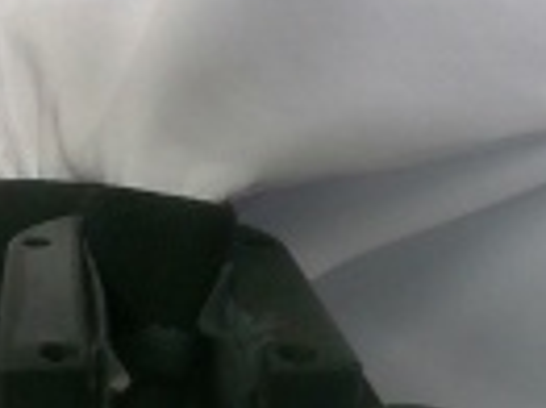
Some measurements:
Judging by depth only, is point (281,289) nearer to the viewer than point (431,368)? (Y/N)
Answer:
Y
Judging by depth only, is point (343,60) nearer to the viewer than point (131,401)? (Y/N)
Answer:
N
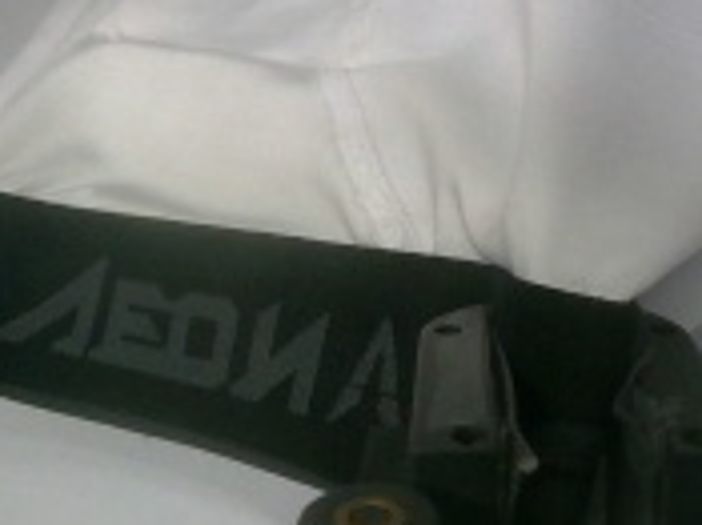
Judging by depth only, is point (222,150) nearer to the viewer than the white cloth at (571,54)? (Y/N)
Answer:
N
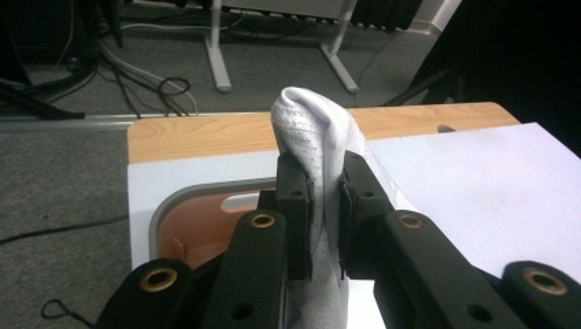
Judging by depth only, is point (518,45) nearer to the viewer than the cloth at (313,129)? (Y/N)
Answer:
N
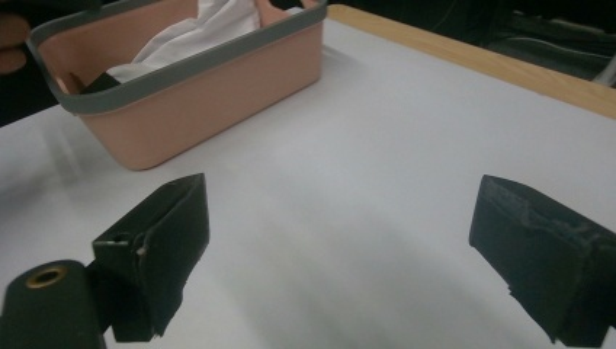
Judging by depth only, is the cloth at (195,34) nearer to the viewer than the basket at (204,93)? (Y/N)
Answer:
N
